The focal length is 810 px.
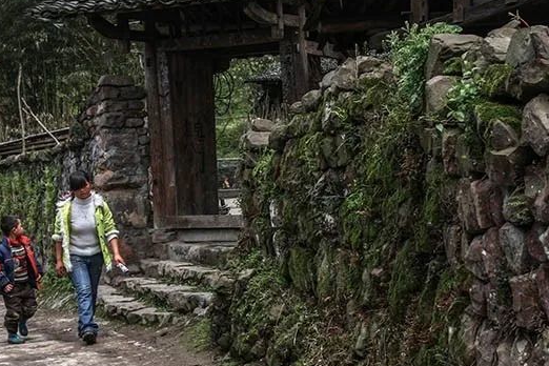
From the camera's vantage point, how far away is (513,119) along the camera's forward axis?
132 inches

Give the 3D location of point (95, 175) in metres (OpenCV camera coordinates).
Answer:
(-2.50, -0.11, 11.30)

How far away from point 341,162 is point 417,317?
4.73 ft

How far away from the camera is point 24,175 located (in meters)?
15.1

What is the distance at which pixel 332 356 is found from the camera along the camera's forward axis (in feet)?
17.2

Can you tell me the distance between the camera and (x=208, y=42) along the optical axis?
11.4 meters

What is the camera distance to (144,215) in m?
11.6

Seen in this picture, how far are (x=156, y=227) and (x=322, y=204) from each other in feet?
20.2

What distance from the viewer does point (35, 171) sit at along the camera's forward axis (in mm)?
14544

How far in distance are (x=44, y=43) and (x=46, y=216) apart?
12706 mm

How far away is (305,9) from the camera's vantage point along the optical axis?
10643 mm

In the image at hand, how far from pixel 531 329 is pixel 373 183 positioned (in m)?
1.92

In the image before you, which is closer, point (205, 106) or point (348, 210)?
point (348, 210)

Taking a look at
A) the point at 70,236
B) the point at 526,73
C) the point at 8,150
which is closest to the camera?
the point at 526,73

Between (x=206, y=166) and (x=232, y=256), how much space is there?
462cm

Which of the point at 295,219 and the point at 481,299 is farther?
the point at 295,219

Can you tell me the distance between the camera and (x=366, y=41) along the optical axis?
12098 millimetres

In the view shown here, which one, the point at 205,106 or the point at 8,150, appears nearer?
the point at 205,106

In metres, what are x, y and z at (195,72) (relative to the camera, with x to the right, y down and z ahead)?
(-1.17, -1.64, 11.97)

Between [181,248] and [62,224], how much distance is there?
9.45 ft

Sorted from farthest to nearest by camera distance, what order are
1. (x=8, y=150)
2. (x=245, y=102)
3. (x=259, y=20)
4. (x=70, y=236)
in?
(x=245, y=102) → (x=8, y=150) → (x=259, y=20) → (x=70, y=236)

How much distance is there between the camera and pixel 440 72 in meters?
4.14

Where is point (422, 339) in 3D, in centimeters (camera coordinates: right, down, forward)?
(79, 83, 426)
